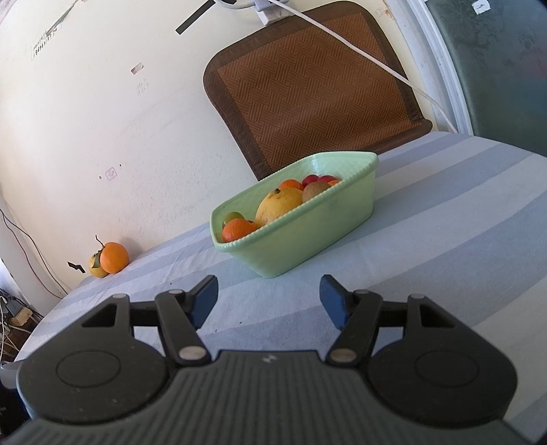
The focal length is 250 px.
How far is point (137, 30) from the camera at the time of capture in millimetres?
406

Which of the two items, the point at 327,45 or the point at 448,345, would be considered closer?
the point at 448,345

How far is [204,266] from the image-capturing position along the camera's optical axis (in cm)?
33.1

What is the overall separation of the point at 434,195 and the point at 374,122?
31.4 cm

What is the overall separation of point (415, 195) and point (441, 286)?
0.13 m

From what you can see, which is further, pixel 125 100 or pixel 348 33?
pixel 125 100

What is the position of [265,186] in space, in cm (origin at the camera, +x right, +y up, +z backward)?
(-0.3, 4.8, -36.1)

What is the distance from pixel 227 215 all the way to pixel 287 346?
19.2cm

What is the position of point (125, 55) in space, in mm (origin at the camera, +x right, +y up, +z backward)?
(-326, 377, -430)

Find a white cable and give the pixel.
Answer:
(377, 62)

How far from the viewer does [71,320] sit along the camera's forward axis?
40.1 cm

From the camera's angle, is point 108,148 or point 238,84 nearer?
point 238,84

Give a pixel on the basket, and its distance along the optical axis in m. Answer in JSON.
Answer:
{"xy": [308, 233], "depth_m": 0.213}

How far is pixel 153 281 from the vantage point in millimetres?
375

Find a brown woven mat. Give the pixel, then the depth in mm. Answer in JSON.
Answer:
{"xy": [315, 89], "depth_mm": 444}

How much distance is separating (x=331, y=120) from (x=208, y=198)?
1.033 feet

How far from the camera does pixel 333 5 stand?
0.37 m

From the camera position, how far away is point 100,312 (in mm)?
66

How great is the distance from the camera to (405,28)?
367 millimetres

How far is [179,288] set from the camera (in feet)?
1.00
